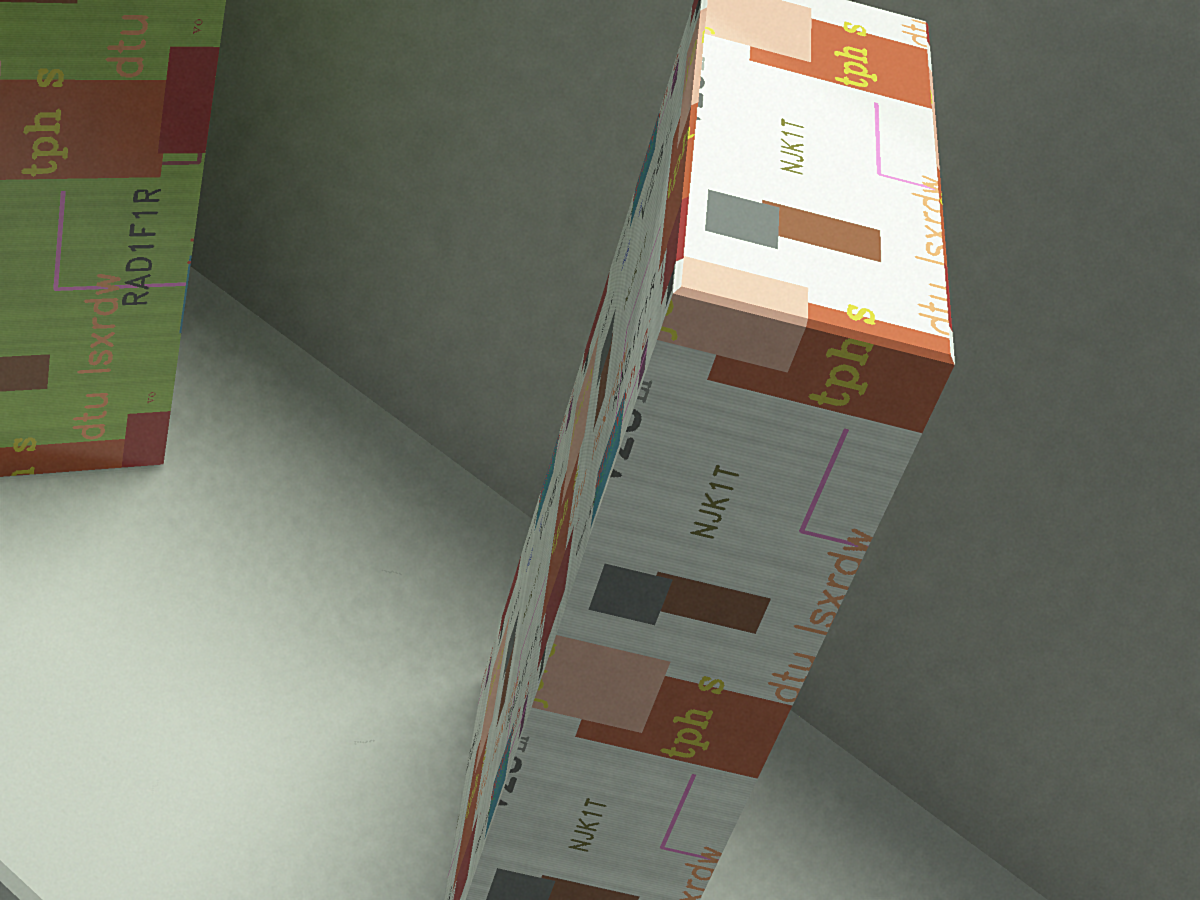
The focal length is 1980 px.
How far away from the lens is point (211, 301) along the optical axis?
49.3 centimetres

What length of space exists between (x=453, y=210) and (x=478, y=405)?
48 millimetres

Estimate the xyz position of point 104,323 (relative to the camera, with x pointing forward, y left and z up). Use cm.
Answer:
(41.2, 10.3, 2.6)

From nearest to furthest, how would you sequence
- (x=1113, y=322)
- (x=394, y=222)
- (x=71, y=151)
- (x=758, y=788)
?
(x=1113, y=322)
(x=71, y=151)
(x=758, y=788)
(x=394, y=222)

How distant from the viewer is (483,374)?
45.3 cm

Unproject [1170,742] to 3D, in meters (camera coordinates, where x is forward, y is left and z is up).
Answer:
(0.381, -0.110, -0.056)

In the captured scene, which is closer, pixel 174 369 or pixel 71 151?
pixel 71 151

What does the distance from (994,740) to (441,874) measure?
11.6 cm

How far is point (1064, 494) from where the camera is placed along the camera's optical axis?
1.216 ft

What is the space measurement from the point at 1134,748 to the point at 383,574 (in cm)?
16.4

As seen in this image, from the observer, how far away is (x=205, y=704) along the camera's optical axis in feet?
1.317

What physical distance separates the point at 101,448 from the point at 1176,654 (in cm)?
23.1

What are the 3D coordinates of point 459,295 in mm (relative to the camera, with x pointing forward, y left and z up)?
(446, 32, 35)

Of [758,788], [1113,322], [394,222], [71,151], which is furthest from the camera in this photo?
[394,222]

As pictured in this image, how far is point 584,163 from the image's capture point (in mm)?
407

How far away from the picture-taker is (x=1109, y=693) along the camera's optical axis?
384 mm

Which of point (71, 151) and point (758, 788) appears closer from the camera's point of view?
point (71, 151)

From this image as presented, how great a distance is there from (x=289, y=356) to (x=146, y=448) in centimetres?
5.5

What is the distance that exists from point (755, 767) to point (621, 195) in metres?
0.145

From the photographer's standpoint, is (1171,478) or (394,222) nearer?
(1171,478)

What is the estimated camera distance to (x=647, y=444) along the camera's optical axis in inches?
10.30

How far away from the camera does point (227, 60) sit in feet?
1.506

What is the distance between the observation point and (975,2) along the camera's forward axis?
33.8 cm
